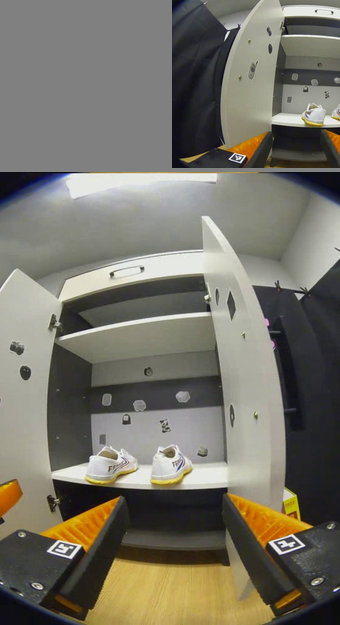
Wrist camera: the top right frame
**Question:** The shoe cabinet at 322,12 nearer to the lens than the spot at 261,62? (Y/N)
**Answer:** N.

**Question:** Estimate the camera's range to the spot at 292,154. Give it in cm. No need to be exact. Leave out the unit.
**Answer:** 36

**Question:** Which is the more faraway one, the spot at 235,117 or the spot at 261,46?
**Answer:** spot at 261,46

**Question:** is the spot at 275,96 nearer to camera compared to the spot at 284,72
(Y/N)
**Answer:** Y.

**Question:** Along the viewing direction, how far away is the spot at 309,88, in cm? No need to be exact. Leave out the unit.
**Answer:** 60

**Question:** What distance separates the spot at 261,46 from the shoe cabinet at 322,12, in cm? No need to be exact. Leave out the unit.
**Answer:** 51

